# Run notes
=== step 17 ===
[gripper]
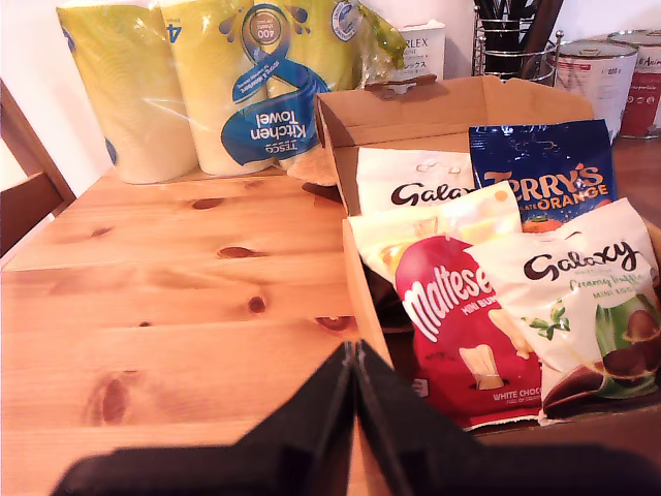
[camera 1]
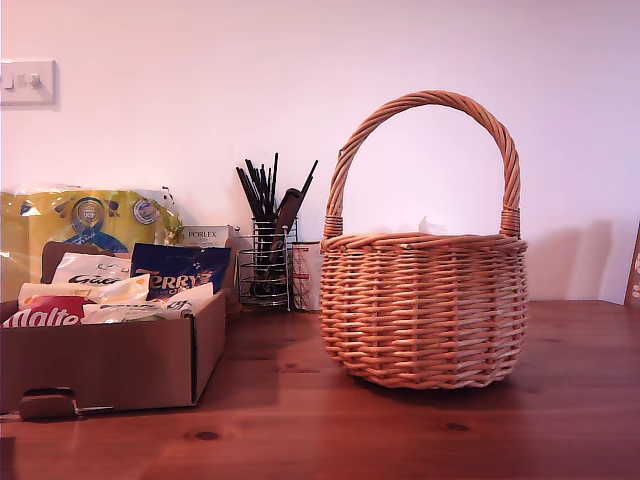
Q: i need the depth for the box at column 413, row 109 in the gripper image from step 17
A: approximately 51.0 centimetres
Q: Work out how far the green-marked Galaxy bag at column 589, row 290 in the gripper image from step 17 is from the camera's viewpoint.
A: approximately 26.0 centimetres
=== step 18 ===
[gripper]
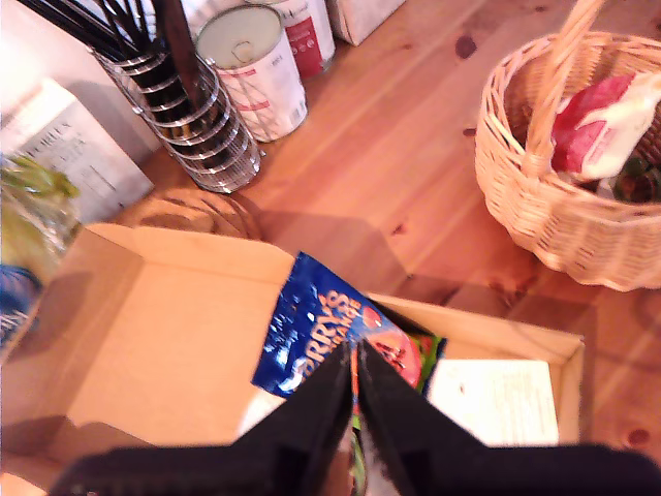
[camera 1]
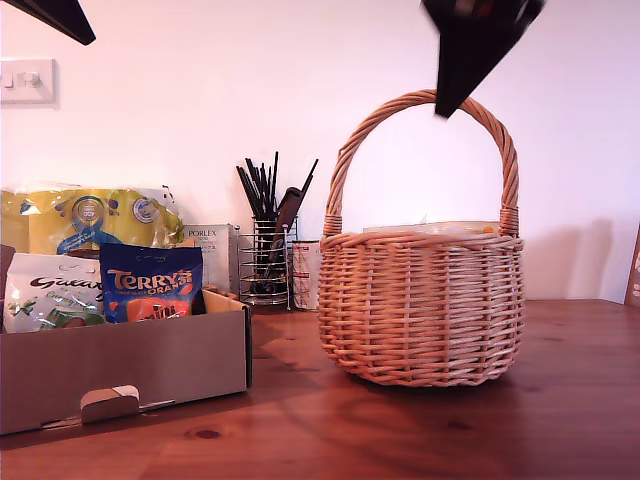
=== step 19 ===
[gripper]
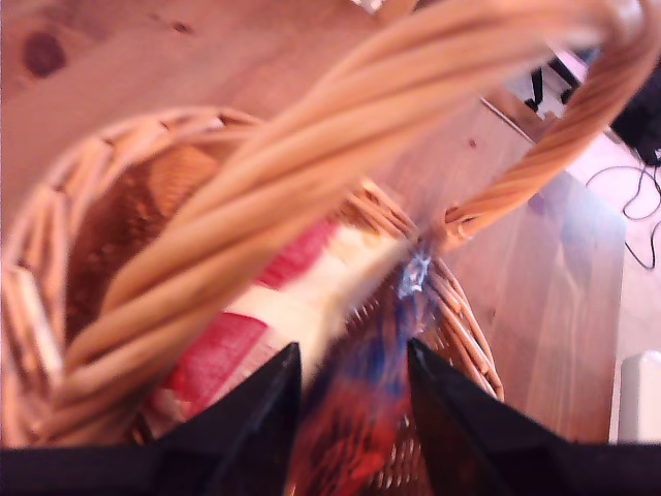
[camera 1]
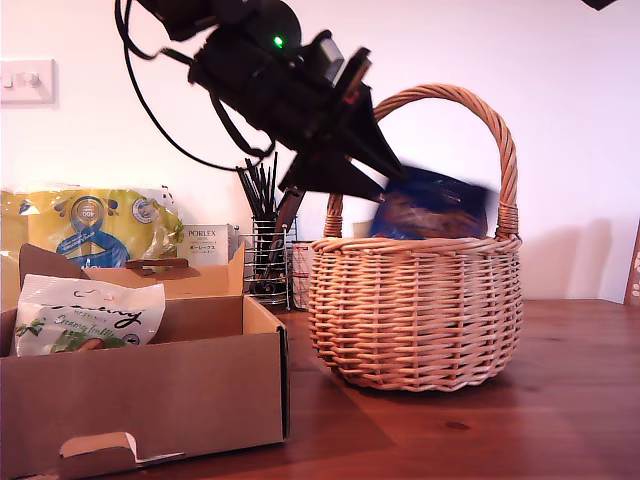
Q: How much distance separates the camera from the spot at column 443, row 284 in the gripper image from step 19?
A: approximately 21.9 centimetres
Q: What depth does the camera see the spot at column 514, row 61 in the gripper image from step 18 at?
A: approximately 40.9 centimetres
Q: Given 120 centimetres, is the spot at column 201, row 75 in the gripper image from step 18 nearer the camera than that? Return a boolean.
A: true
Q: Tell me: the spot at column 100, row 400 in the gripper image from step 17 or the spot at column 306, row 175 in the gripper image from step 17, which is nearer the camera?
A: the spot at column 100, row 400 in the gripper image from step 17
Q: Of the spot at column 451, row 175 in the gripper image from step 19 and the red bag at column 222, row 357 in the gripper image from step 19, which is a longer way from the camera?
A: the spot at column 451, row 175 in the gripper image from step 19
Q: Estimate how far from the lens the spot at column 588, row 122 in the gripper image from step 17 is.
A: approximately 34.2 centimetres
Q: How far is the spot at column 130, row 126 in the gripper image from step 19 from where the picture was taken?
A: approximately 18.3 centimetres
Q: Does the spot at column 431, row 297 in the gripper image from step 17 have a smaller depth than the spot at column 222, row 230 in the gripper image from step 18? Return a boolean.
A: true
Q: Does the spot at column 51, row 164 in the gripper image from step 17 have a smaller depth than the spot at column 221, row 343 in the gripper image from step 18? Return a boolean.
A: false
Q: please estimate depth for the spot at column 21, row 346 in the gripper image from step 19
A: approximately 13.3 centimetres
